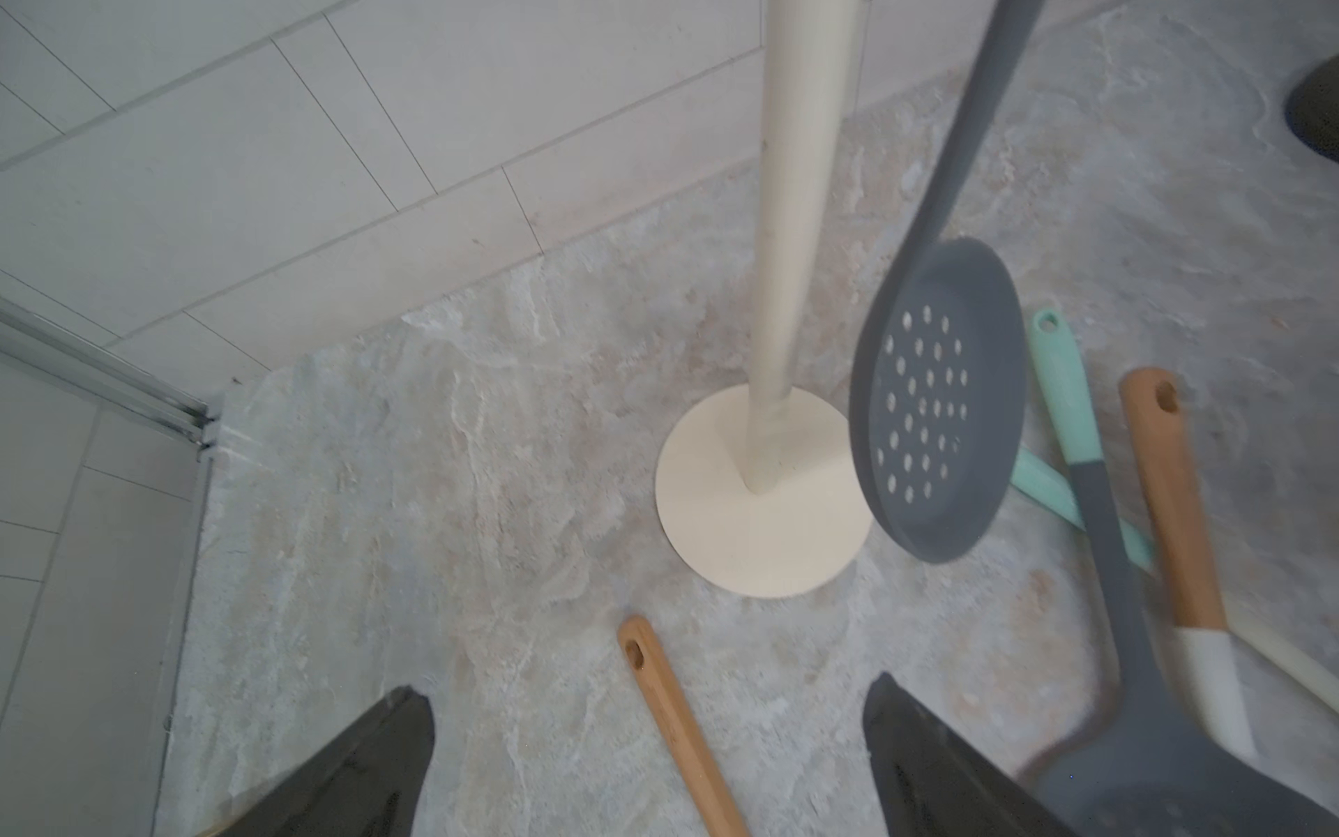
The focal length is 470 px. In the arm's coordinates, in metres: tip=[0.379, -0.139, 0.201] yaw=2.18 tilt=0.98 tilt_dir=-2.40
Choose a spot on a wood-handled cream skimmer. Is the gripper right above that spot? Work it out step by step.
Wood-handled cream skimmer: pixel (671, 695)
Going straight down, the gripper lands at: (719, 705)
Error right in the image: about -0.024 m
Error up in the image: about 0.004 m
Image right, in the arm's axes = (cos(yaw), sin(yaw)) = (cos(2.18), sin(2.18)) = (-0.572, 0.820)
Image up, in the arm's axes = (-sin(yaw), cos(yaw)) = (-0.820, -0.572)
Move = error right * image right + error up * image up = -0.024 * (-0.572, 0.820) + 0.004 * (-0.820, -0.572) = (0.010, -0.022) m
New position = tip + move = (0.379, -0.139) + (0.010, -0.022) = (0.389, -0.161) m
Distance to move = sqrt(0.010^2 + (-0.022)^2) = 0.024 m
Lined up (within 0.02 m)? 0.024 >= 0.02, so no
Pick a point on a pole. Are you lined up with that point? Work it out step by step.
Pole: pixel (789, 217)
Going straight down, the gripper lands at: (719, 705)
Error right in the image: about 0.043 m
Error up in the image: about 0.112 m
Image right, in the arm's axes = (cos(yaw), sin(yaw)) = (cos(2.18), sin(2.18)) = (-0.572, 0.820)
Image up, in the arm's axes = (-sin(yaw), cos(yaw)) = (-0.820, -0.572)
Move = error right * image right + error up * image up = 0.043 * (-0.572, 0.820) + 0.112 * (-0.820, -0.572) = (-0.116, -0.029) m
New position = tip + move = (0.379, -0.139) + (-0.116, -0.029) = (0.263, -0.168) m
Distance to move = sqrt((-0.116)^2 + (-0.029)^2) = 0.120 m
Lined up (within 0.02 m)? 0.120 >= 0.02, so no
